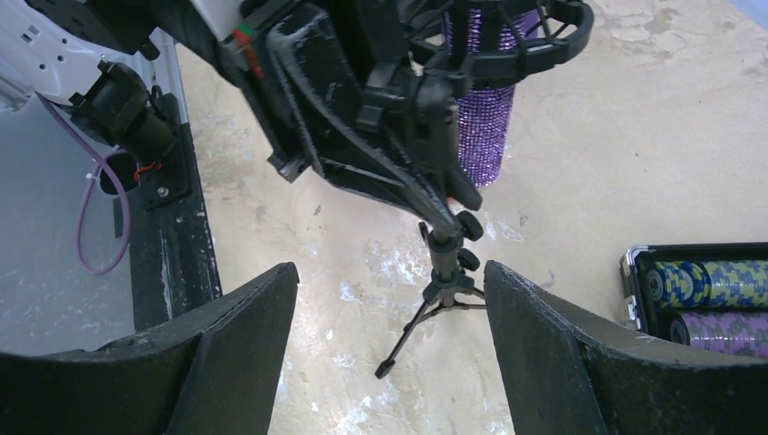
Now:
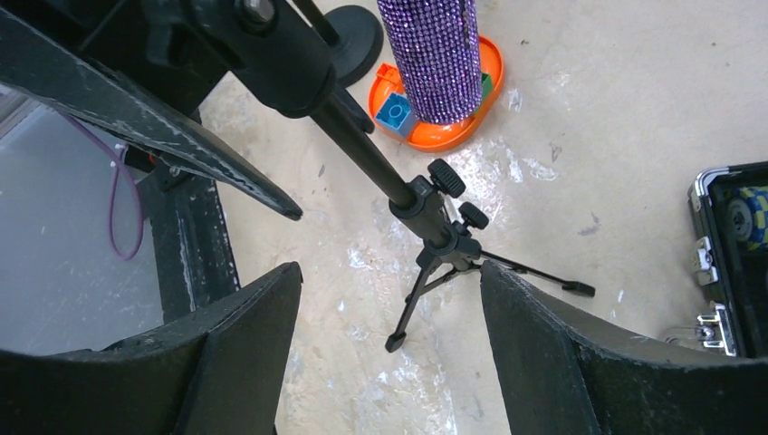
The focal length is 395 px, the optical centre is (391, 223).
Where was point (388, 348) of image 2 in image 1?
[379, 374]
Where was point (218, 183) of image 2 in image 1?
[209, 209]
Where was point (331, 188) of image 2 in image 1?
[326, 226]
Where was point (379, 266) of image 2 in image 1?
[368, 301]
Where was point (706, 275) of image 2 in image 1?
[633, 324]
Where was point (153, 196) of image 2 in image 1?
[134, 213]
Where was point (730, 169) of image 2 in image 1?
[649, 247]
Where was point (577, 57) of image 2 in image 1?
[541, 147]
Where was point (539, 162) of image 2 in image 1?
[509, 226]
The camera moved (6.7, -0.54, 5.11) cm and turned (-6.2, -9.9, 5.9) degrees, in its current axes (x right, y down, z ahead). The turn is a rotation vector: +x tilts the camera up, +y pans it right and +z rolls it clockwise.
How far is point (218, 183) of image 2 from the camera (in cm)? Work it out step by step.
In image 1: (209, 209)
Lens distortion: small
Without the rotation = (209, 209) rotated by (6.2, 9.9, -5.9) degrees = (283, 182)
Parallax in x = 283 − 218 = 65 px
Pixels from centre = 283 − 391 = -108 px
Depth = (focal length × move right − pixels from centre × move ahead) / parallax = (395 × 6.7 − (-108) × 5.11) / 65 = (2646.5 − (-551.88)) / 65 = 3198.38 / 65 = 49.2 cm
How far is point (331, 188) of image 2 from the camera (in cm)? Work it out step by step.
In image 1: (326, 226)
Lens distortion: small
Without the rotation = (326, 226) rotated by (6.2, 9.9, -5.9) degrees = (393, 186)
Parallax in x = 393 − 331 = 62 px
Pixels from centre = 393 − 391 = 2 px
Depth = (focal length × move right − pixels from centre × move ahead) / parallax = (395 × 6.7 − 2 × 5.11) / 62 = (2646.5 − 10.22) / 62 = 2636.28 / 62 = 42.5 cm
